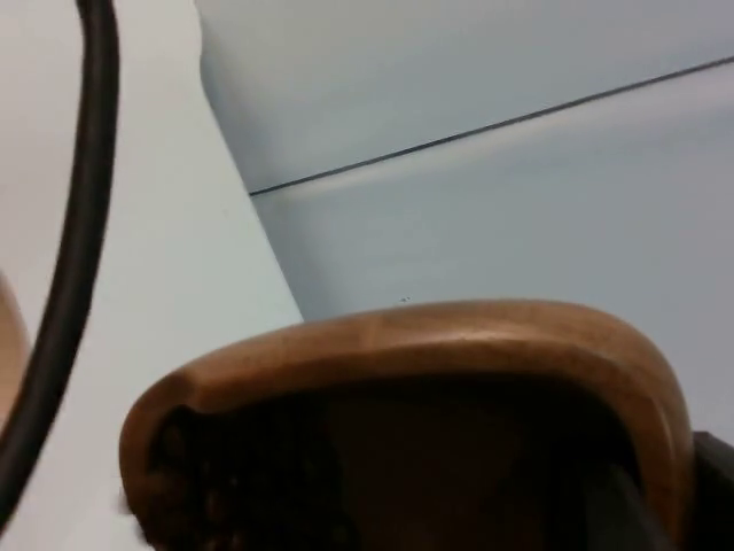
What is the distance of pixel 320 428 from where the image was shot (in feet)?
0.435

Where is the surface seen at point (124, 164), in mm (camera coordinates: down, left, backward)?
(-82, 150, -438)

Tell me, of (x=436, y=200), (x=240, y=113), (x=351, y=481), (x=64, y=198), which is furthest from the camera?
(x=240, y=113)

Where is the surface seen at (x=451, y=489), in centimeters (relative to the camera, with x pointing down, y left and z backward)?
(3.7, -1.6, -13.3)

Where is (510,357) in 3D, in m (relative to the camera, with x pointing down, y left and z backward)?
(0.009, -0.022, -0.106)

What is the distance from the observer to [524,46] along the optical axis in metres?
0.414

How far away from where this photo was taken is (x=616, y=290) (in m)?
0.471

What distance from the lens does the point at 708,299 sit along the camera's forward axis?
1.482 ft

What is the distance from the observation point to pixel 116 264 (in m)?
0.423

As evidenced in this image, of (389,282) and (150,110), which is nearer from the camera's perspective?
(150,110)

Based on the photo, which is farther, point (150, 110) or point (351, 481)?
point (150, 110)

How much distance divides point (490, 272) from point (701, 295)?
13.4 centimetres

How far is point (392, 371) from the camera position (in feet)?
0.359

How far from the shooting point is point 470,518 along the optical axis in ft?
0.442

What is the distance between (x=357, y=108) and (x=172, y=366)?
0.212 metres

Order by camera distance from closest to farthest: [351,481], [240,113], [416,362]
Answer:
[416,362] → [351,481] → [240,113]

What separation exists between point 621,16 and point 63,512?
16.08 inches

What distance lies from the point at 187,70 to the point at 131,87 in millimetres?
56

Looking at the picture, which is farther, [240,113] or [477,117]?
[240,113]

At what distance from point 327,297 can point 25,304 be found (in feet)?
0.825

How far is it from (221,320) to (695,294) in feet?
1.034

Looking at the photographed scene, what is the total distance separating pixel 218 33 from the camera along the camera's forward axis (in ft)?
1.662

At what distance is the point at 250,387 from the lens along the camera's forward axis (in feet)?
0.377
